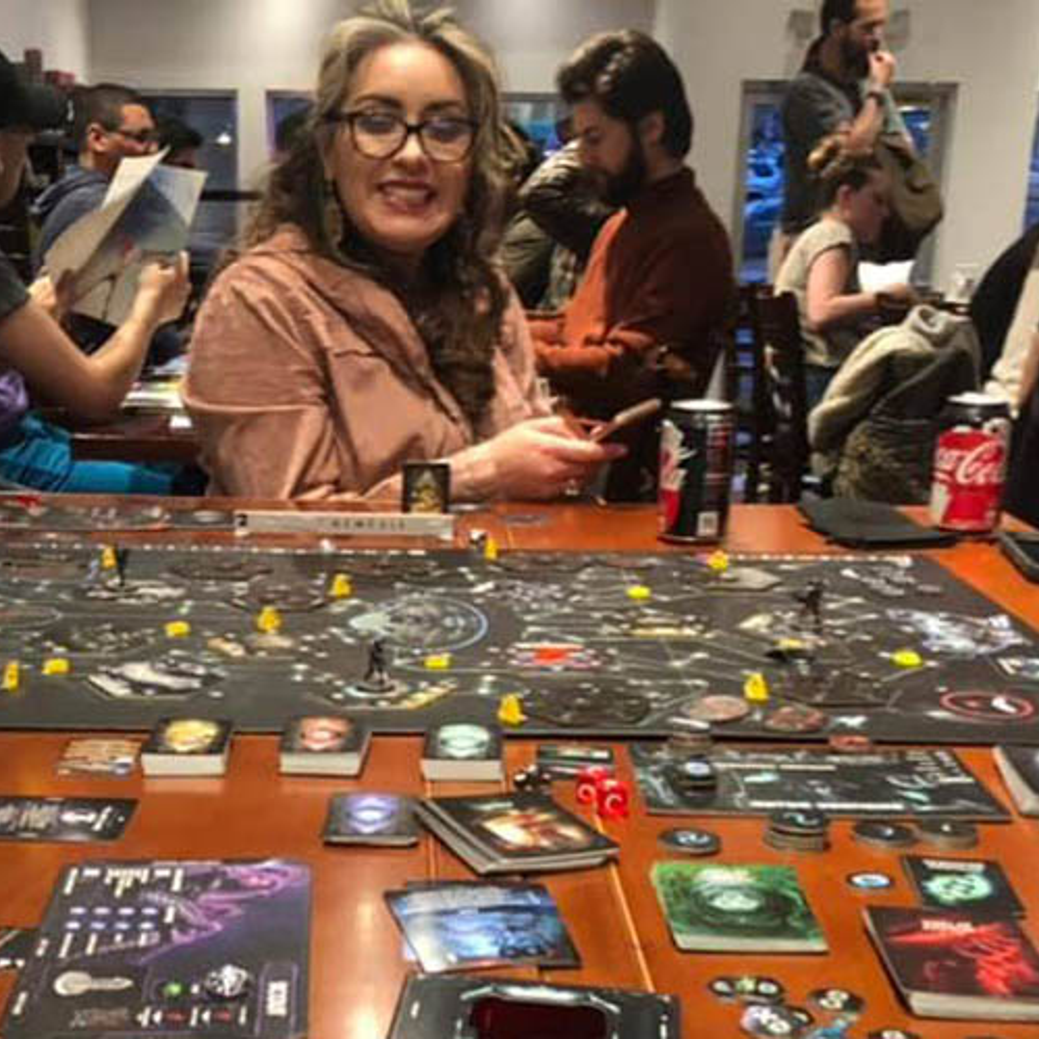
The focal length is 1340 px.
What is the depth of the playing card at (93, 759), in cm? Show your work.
Endpoints: (60, 755), (138, 760)
Physical span ≈ 5.9 cm
Span in the image = √((138 - 60)² + (760 - 755)²) = 78 px
Depth = focal length × physical span / span in the image = 1340 × 5.9 / 78 = 101.4 cm
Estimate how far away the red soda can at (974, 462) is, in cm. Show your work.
Endpoints: (978, 392), (960, 534)
Physical span ≈ 18.0 cm
Span in the image = √((978 - 960)² + (534 - 392)²) = 143 px
Depth = focal length × physical span / span in the image = 1340 × 18.0 / 143 = 168.7 cm
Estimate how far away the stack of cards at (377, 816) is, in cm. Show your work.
Endpoints: (323, 824), (421, 826)
Physical span ≈ 6.6 cm
Span in the image = √((421 - 323)² + (826 - 824)²) = 98 px
Depth = focal length × physical span / span in the image = 1340 × 6.6 / 98 = 90.2 cm
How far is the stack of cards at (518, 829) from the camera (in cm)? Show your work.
Endpoints: (418, 805), (617, 855)
Physical span ≈ 13.3 cm
Span in the image = √((617 - 418)² + (855 - 805)²) = 205 px
Depth = focal length × physical span / span in the image = 1340 × 13.3 / 205 = 86.9 cm
